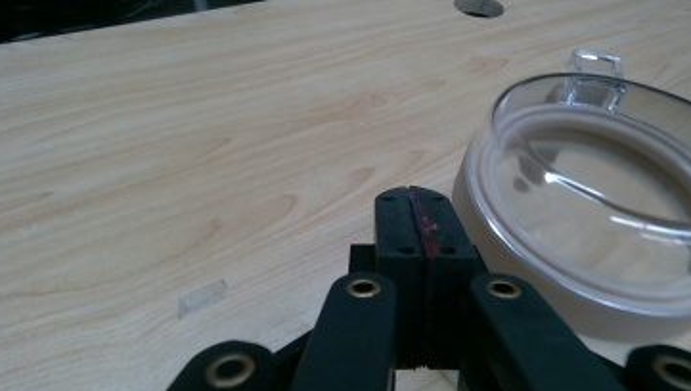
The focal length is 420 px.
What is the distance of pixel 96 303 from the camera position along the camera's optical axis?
18.9 centimetres

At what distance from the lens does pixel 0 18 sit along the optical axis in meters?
1.26

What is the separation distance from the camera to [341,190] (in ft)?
0.78

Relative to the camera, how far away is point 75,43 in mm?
330

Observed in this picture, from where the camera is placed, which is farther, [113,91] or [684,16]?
[684,16]

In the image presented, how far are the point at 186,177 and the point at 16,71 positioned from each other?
171 millimetres

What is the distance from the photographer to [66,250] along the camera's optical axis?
0.21 metres

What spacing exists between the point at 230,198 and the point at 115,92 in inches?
5.15

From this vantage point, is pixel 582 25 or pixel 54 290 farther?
pixel 582 25

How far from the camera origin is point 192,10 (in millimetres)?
1498

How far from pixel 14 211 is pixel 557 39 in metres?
0.41

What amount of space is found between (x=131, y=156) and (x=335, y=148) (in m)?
0.12

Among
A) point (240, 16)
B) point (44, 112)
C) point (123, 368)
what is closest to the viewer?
point (123, 368)

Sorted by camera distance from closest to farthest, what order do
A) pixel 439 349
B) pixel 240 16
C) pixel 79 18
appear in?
1. pixel 439 349
2. pixel 240 16
3. pixel 79 18

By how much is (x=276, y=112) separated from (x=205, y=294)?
0.14 meters

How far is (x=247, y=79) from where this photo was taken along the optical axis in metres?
0.30

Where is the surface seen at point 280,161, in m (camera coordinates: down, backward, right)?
(-0.020, -0.251, -0.038)

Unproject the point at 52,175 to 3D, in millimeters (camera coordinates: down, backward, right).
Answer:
(-11, -239, -163)

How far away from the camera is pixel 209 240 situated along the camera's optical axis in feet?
0.70

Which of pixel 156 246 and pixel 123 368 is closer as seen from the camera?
pixel 123 368

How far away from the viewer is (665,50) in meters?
0.36

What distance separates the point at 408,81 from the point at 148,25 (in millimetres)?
221

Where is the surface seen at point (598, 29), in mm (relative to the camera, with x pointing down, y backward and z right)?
(-156, -377, 238)
